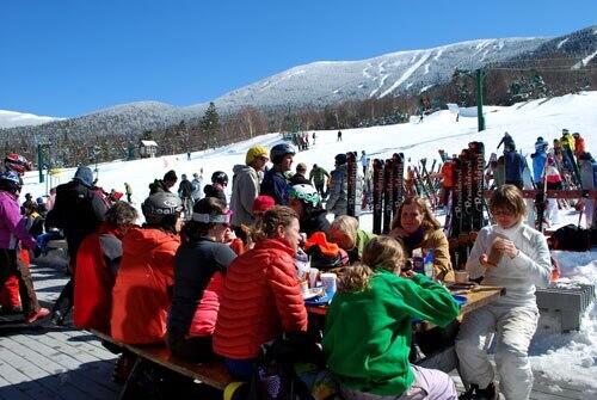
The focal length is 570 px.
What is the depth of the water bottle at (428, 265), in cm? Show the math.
Endpoints: (428, 248), (430, 277)
Actual size ≈ 17.6 cm
Size in pixels = √((430 - 428)² + (277 - 248)²) = 29 px
Depth = focal length · actual size / size in pixels = 570 · 17.6 / 29 = 345.9 cm
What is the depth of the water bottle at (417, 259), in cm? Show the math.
Endpoints: (418, 248), (419, 272)
Actual size ≈ 15.1 cm
Size in pixels = √((419 - 418)² + (272 - 248)²) = 24 px
Depth = focal length · actual size / size in pixels = 570 · 15.1 / 24 = 358.6 cm
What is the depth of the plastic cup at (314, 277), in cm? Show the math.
Endpoints: (314, 267), (311, 288)
Actual size ≈ 12.4 cm
Size in pixels = √((314 - 311)² + (288 - 267)²) = 21 px
Depth = focal length · actual size / size in pixels = 570 · 12.4 / 21 = 336.6 cm
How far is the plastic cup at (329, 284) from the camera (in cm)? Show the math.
Endpoints: (328, 272), (328, 292)
Actual size ≈ 12.2 cm
Size in pixels = 292 - 272 = 20 px
Depth = focal length · actual size / size in pixels = 570 · 12.2 / 20 = 347.7 cm
